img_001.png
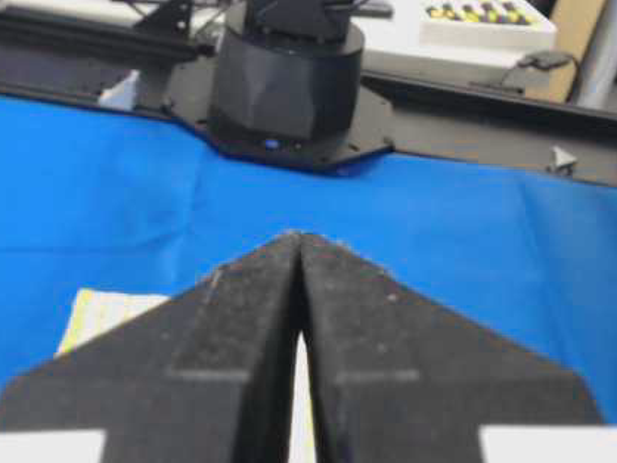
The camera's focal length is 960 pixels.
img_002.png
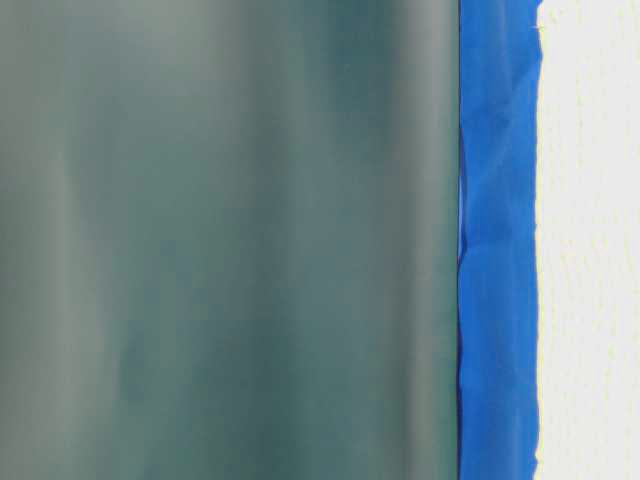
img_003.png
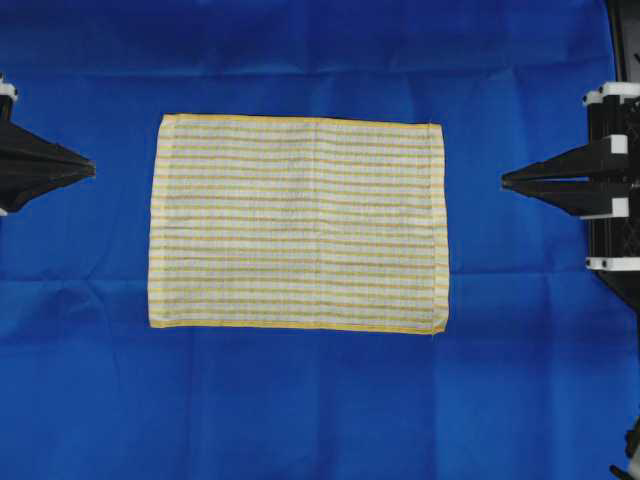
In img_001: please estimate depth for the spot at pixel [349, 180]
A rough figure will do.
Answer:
That's 0.77 m.
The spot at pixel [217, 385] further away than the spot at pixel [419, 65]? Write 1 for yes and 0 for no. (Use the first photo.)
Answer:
0
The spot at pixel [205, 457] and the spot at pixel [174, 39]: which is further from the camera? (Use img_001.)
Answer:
The spot at pixel [174, 39] is farther.
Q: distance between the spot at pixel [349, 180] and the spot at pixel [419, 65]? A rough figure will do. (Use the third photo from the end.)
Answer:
About 0.37 m apart.
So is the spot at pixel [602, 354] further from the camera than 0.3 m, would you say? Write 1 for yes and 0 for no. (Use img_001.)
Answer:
1
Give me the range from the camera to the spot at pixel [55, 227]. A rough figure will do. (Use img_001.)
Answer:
0.65 m.
